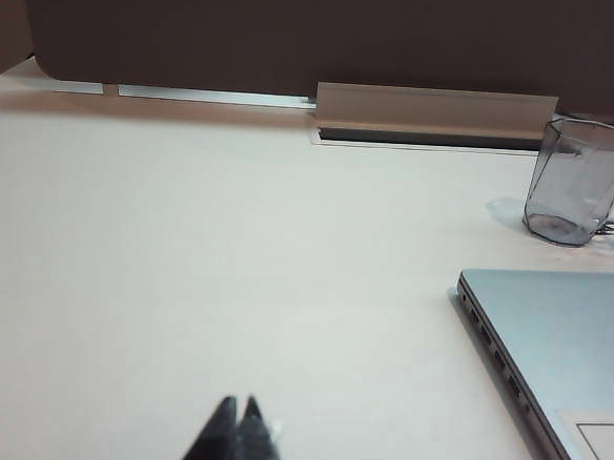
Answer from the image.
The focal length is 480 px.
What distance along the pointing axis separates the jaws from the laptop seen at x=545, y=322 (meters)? About 0.188 m.
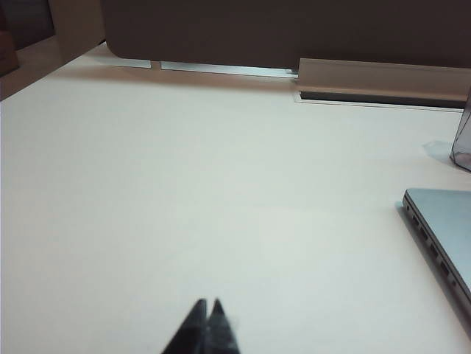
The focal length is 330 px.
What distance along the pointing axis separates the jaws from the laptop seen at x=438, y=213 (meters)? About 0.209 m.
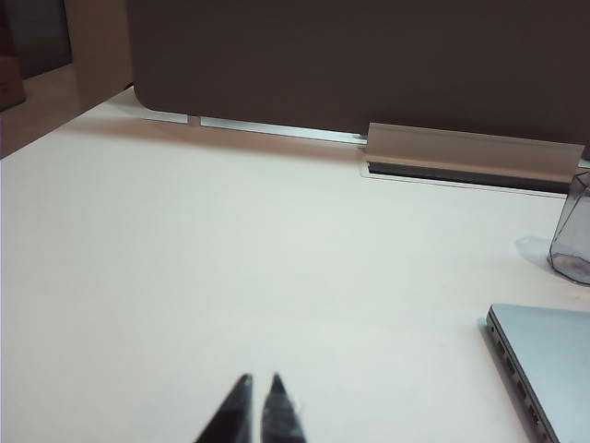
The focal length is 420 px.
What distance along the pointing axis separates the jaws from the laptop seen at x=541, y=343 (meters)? About 0.182 m.
